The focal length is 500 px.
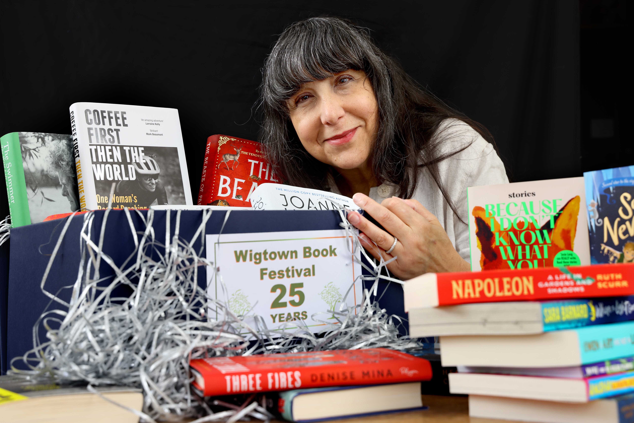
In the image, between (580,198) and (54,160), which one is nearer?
(580,198)

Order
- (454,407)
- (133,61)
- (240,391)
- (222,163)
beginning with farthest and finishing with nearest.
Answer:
(133,61), (222,163), (454,407), (240,391)

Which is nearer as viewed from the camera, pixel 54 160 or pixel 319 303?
pixel 319 303

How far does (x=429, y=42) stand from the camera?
174 centimetres

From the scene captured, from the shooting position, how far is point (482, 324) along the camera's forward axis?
56 centimetres

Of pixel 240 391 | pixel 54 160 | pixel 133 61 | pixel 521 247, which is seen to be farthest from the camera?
pixel 133 61

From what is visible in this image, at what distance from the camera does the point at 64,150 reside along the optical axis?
1094 millimetres

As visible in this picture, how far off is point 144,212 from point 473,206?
502mm

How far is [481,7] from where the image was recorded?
5.55ft

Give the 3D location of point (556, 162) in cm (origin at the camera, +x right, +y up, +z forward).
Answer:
(83, 17, 172)

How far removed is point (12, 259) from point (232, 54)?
109cm

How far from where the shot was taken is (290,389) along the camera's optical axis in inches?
22.8

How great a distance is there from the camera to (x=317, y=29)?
1353 millimetres

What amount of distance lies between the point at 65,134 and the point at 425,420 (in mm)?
1055

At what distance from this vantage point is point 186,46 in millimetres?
1670

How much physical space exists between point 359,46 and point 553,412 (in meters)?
1.07

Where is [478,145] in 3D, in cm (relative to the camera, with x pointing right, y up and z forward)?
(46, 19, 143)

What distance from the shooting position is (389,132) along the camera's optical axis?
1442 mm

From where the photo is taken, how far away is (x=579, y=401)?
20.4 inches

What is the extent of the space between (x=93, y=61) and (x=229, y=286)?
3.81 ft

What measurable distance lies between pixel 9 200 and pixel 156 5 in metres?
0.89

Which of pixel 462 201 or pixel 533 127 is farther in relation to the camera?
pixel 533 127

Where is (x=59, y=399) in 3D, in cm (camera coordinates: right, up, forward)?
(-28, -20, 54)
